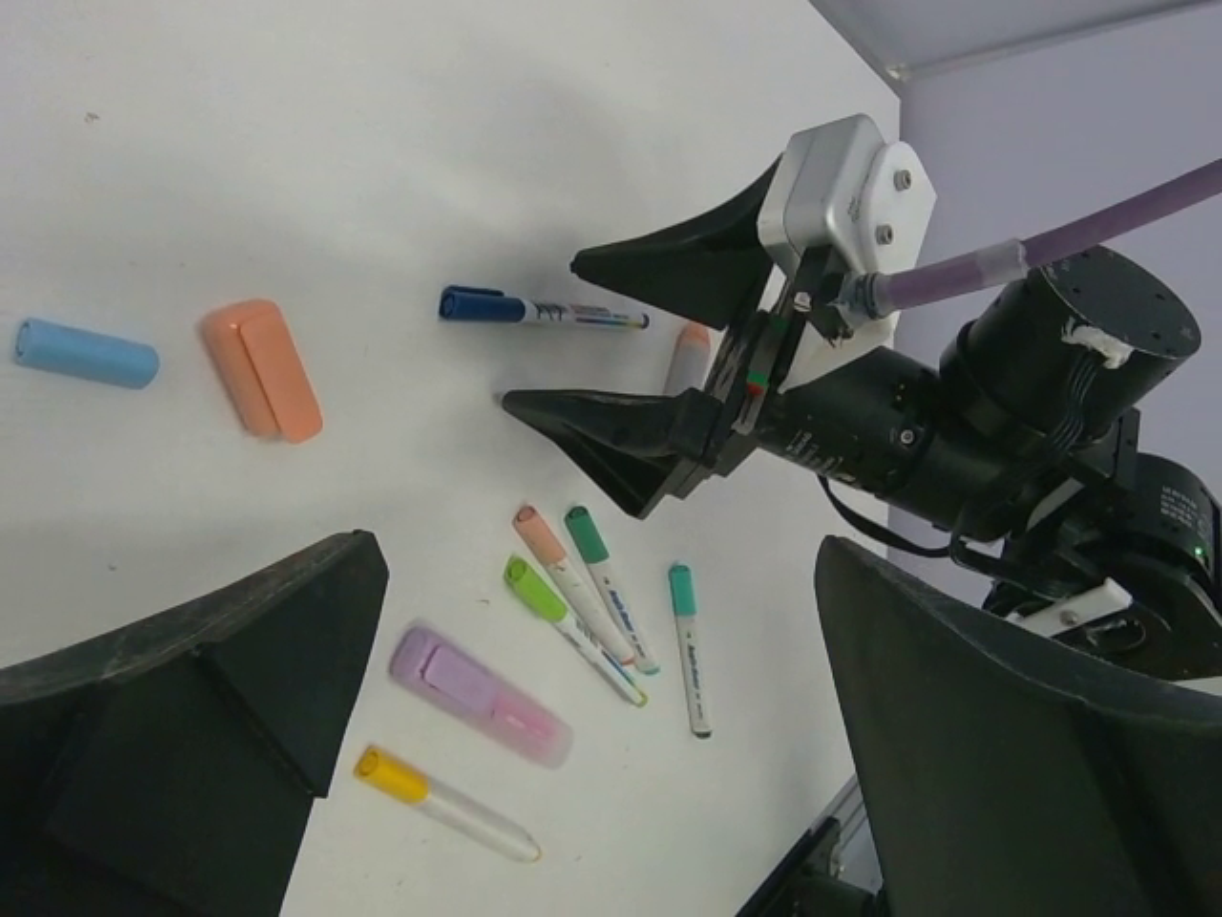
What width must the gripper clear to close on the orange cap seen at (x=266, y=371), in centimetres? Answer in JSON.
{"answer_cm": 2.4}
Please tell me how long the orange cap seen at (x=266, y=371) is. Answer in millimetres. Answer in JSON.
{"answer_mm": 46}
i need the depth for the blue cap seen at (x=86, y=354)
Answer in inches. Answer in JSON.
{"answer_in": 7.7}
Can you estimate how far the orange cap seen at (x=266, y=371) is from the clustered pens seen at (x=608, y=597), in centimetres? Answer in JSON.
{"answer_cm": 22.4}
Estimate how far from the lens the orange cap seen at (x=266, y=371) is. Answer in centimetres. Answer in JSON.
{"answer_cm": 22.9}
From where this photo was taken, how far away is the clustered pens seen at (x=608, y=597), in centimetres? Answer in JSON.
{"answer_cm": 40.2}
